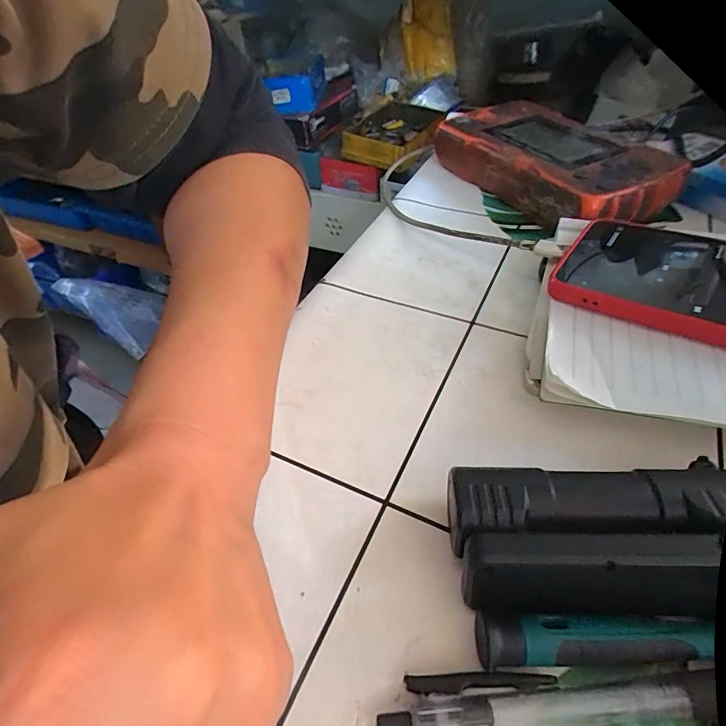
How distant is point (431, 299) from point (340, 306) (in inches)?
2.23

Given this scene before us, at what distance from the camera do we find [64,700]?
0.210ft

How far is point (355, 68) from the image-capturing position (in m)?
0.939

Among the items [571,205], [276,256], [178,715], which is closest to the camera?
[178,715]

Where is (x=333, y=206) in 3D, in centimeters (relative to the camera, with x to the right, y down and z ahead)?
(-4.6, -24.7, 68.8)

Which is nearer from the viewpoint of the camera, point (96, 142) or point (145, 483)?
point (145, 483)

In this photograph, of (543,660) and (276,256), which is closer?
(543,660)

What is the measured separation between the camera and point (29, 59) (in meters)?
0.146

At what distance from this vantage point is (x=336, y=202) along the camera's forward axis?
0.682 meters

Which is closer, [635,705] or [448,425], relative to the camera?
[635,705]

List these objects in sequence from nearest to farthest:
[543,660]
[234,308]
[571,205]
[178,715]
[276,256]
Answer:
[178,715] < [543,660] < [234,308] < [276,256] < [571,205]

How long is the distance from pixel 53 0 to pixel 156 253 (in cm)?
91.5

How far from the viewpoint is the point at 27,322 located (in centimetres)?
21.0

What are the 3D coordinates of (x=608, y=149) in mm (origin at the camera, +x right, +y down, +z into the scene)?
(173, -150, 309)

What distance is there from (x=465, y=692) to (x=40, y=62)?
24.6cm

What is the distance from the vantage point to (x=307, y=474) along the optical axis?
19.3 centimetres

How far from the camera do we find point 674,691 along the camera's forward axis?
0.128 meters

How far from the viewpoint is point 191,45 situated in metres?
0.187

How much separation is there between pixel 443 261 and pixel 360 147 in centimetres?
39.1

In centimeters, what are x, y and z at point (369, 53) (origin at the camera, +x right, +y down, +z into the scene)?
(1.3, -62.3, 88.1)

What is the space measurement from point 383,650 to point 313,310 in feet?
0.593

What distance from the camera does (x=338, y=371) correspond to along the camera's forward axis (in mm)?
236

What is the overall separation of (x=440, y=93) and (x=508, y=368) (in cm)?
62.7
